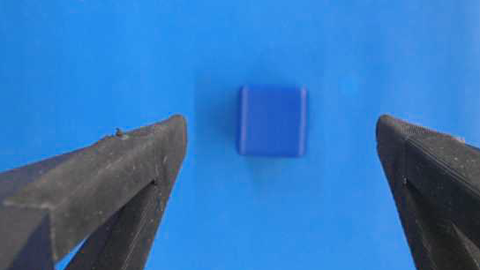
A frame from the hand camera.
Query: Give the depth of the blue block at pixel <273, 121> relative to the camera.
Result: From the lens, the blue block at pixel <273, 121> is about 12.4 in away.
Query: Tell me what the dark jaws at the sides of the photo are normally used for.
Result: They are normally used for grasping and holding objects.
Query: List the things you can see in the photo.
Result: A small cube, a bright blue surface beneath it and two dark gripper fingers are in view.
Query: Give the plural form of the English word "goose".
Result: The plural of "goose" is "geese".
Query: I'm about to grab the blue block at pixel <273, 121>. How wide is it?
Result: The real-world width of the blue block at pixel <273, 121> is close to 1.5 in.
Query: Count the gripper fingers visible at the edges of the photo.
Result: There are two gripper fingers, one on each side.
